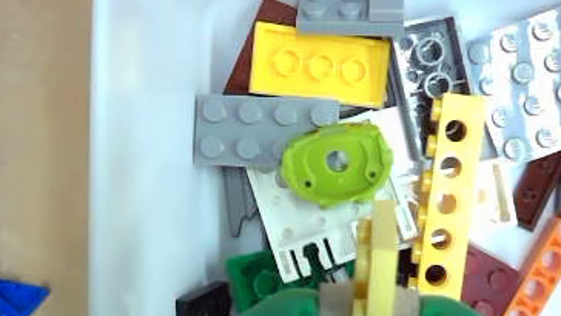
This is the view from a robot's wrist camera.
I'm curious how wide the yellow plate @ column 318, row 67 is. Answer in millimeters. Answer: Best guess: 23 mm.
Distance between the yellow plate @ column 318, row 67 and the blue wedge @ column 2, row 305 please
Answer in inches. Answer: Roughly 6.8 in in a straight line.
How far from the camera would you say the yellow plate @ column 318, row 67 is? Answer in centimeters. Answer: 20.6 cm or so.
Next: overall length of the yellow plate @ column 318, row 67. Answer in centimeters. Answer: Estimated 5.4 cm.
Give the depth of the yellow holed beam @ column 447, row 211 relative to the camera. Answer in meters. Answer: It's roughly 0.198 m from the lens.
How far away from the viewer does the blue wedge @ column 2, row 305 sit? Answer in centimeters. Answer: That's 23.8 cm.
